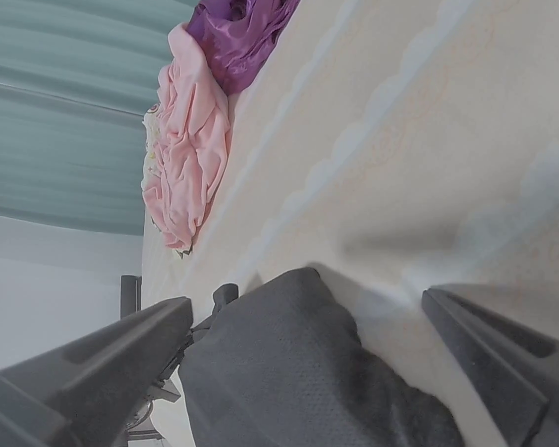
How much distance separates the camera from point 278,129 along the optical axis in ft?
0.624

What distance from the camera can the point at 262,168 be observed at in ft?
0.684

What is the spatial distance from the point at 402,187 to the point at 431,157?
1.8cm

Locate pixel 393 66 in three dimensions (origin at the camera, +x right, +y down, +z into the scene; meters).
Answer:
(0.054, -0.073, 0.100)

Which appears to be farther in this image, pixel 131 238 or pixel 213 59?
pixel 131 238

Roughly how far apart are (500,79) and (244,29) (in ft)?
0.725

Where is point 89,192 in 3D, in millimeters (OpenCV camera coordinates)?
(-1701, -213, 2019)

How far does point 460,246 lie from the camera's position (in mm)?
78

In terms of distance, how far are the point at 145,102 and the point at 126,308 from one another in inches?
77.77

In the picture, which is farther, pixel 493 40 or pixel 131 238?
pixel 131 238

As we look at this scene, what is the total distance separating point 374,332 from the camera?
4.25 inches

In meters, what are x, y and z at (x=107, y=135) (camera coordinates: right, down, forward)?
(-1.267, -0.582, 1.608)

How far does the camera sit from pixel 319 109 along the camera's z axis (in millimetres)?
148

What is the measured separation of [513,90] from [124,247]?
3079mm

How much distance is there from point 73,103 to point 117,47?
520 mm

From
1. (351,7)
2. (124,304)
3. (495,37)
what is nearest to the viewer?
(495,37)

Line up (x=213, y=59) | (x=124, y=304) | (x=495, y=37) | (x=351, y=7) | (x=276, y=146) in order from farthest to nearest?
(x=124, y=304) → (x=213, y=59) → (x=276, y=146) → (x=351, y=7) → (x=495, y=37)

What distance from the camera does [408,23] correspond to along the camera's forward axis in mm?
90

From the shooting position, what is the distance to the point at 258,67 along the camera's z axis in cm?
23.3

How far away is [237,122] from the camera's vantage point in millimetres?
271

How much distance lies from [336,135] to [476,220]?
0.282ft

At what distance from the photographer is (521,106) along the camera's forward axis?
0.056 metres
